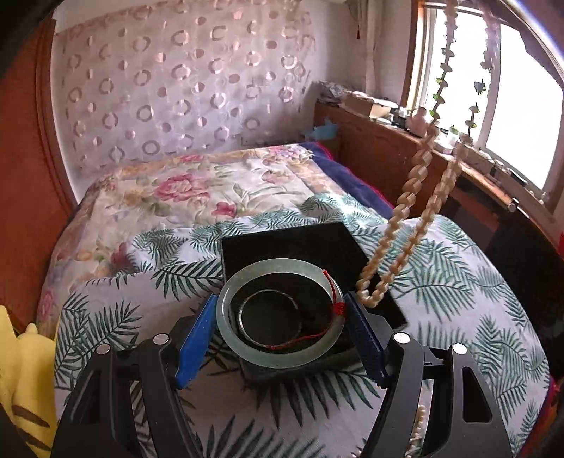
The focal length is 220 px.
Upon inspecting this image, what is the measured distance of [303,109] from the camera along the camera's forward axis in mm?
1843

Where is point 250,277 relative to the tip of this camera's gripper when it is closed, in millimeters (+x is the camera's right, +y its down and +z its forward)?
(-20, -11, 6)

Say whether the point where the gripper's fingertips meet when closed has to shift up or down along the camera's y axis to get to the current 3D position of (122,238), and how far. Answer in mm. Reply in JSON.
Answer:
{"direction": "up", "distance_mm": 40}

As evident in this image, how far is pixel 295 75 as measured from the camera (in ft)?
5.15

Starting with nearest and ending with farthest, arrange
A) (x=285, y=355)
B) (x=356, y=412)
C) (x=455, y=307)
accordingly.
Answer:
(x=285, y=355), (x=356, y=412), (x=455, y=307)

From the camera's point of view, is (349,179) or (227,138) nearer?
(349,179)

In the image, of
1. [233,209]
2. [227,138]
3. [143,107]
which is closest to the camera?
[233,209]

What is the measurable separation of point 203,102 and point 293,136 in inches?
37.53

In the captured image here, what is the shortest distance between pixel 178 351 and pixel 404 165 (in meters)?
1.55

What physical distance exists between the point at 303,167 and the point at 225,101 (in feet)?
3.55

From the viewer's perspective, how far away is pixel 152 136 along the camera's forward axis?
1448mm

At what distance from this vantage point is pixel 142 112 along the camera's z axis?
1.26 meters

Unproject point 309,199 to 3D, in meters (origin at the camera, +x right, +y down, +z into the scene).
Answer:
(0.106, -0.154, 0.816)

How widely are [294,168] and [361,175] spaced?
81.1cm

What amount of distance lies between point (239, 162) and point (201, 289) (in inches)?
40.62

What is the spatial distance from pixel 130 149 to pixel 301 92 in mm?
1646

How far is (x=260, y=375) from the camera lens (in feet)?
0.36

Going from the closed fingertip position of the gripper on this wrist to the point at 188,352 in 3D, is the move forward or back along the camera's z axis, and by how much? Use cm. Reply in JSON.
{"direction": "back", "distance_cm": 6.1}

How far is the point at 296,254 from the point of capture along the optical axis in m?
0.22

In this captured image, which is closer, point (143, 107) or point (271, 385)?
point (271, 385)

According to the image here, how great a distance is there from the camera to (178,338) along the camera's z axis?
72mm

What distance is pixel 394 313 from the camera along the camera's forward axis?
151 millimetres

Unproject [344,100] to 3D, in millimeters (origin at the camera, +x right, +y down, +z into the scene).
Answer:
(544, -1221, 1557)

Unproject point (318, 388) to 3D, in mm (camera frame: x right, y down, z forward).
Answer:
(30, 125, 149)

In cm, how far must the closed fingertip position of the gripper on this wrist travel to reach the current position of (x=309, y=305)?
5.1

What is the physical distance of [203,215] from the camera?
742mm

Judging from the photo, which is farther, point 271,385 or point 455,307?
point 455,307
